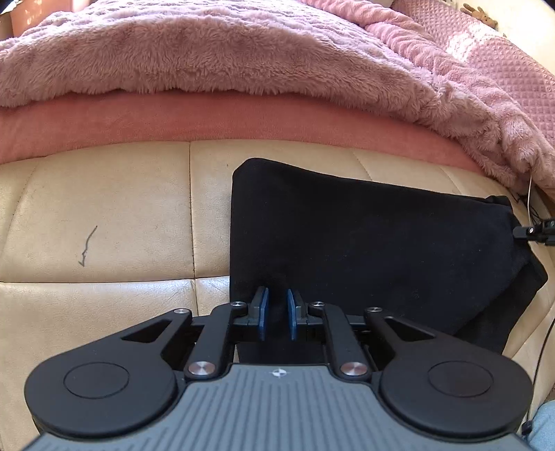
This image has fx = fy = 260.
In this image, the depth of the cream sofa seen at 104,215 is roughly one hundred ninety-one millimetres.
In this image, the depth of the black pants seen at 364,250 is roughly two hundred ten millimetres.
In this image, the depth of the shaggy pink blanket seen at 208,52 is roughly two hundred fifty millimetres.
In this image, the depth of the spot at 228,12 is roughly two hundred fifty-eight millimetres.
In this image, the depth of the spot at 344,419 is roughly forty-three millimetres.
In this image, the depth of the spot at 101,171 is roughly two hundred fifteen millimetres.
